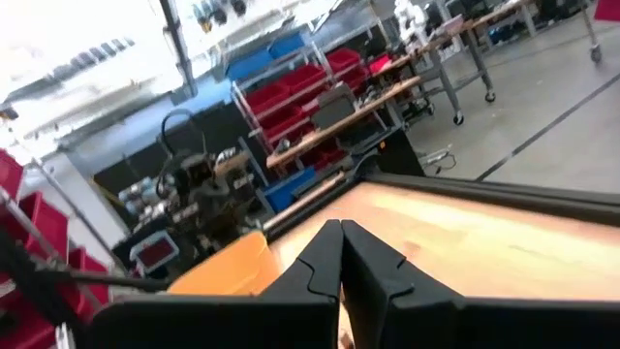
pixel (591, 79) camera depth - 2.5 m
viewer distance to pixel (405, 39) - 3.1 m
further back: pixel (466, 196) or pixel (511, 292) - pixel (466, 196)
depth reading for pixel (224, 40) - 3.7 m
